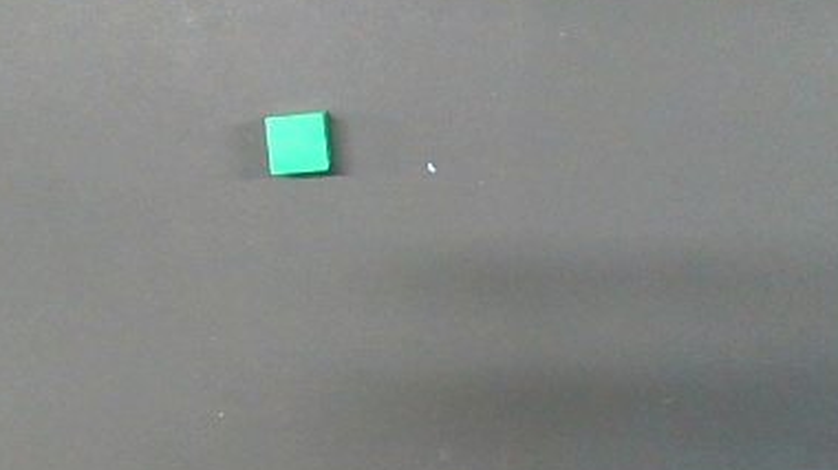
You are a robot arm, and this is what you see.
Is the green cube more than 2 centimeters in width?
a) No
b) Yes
b
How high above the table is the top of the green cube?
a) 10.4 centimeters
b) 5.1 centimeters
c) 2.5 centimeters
c
